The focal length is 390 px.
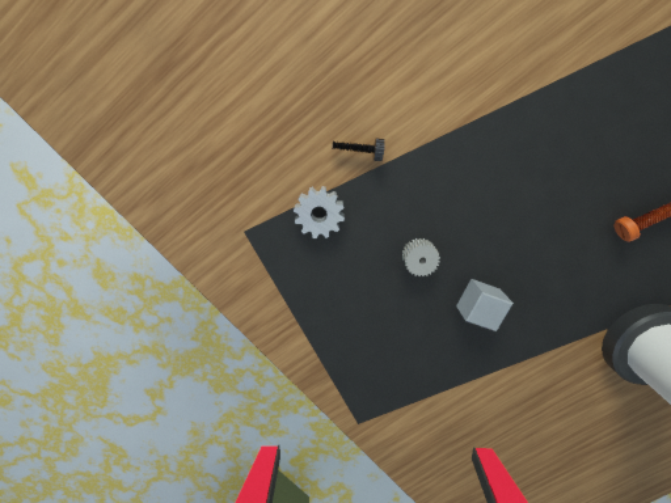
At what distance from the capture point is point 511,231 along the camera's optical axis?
0.378 m

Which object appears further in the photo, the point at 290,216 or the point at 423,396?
the point at 423,396

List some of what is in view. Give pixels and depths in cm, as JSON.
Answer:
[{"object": "cube", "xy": [484, 305], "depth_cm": 36.8}, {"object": "bolt", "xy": [363, 148], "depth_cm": 33.8}, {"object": "gear", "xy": [324, 222], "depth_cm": 35.6}]

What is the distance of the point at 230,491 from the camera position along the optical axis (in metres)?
1.550

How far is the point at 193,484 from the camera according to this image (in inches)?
60.36

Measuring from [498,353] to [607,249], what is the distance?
0.150m

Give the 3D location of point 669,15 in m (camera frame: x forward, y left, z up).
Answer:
(0.315, -0.270, 0.192)

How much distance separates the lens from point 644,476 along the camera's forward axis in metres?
0.494

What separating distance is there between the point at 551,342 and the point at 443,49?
0.319m

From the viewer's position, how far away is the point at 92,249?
3.901 ft

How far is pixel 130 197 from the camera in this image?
1.190 ft

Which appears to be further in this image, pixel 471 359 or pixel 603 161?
pixel 471 359

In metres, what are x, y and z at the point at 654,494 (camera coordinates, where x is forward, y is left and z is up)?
(0.505, -0.414, -0.315)

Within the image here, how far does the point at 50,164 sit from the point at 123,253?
1.020 feet

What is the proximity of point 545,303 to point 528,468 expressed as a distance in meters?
0.233

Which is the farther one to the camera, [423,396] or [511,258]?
[423,396]

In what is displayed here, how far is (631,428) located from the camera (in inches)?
18.36

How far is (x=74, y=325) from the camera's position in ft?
4.201
